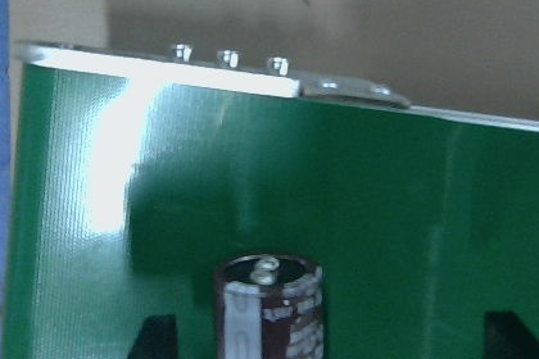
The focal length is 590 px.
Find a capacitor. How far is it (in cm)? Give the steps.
Position in the image: (272, 337)
Edge pixels: (217, 340), (324, 340)
Size in pixels = 324 − 217 = 107 px
True size ≈ 3.0 cm
Depth = focal length × true size ÷ size in pixels = 590 × 3.0 ÷ 107 = 16.5 cm
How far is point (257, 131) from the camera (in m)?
0.173
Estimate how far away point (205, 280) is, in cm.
17.9
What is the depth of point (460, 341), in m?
0.188
